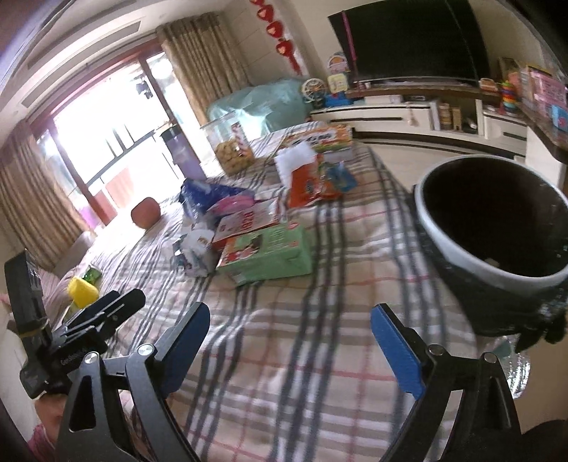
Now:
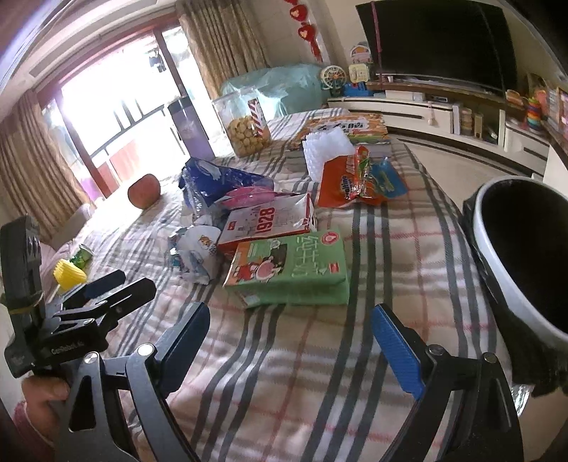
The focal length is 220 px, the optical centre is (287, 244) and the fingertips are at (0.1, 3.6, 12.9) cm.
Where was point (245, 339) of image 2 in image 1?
[235, 310]
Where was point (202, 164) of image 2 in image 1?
[196, 182]
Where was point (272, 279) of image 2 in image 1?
[250, 257]
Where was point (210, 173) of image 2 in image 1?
[203, 189]
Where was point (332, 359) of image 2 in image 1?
[299, 311]
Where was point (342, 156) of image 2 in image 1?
[305, 165]
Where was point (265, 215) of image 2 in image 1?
[247, 217]
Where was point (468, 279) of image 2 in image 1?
[406, 242]
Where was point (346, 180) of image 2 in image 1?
[309, 183]
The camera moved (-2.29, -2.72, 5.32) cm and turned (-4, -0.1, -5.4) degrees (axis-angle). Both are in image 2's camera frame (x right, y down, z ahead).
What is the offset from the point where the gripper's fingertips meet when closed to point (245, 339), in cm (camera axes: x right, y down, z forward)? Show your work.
Match in image 1: (235, 310)
Lens distortion: too large to triangulate
Depth by eye ≈ 15.0 cm
Right of the camera ≈ -3.2 cm
Down from the camera ≈ 7.1 cm
From the fingertips = (right, down, depth) − fingertips = (-3.2, 7.1, 15.0) − (0.1, 3.6, 12.9) = (-3.3, 3.5, 2.1) cm
Would closing now pinch that exact spot? no
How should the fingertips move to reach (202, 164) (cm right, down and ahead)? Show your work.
Match in image 1: (196, 182)
Lens distortion: too large to triangulate
Depth by eye ≈ 18.7 cm
Right of the camera ≈ -8.1 cm
Down from the camera ≈ -7.6 cm
From the fingertips = (right, down, depth) − fingertips = (-8.1, -7.6, 18.7) − (0.1, 3.6, 12.9) = (-8.2, -11.2, 5.8) cm
Would closing now pinch that exact spot? no
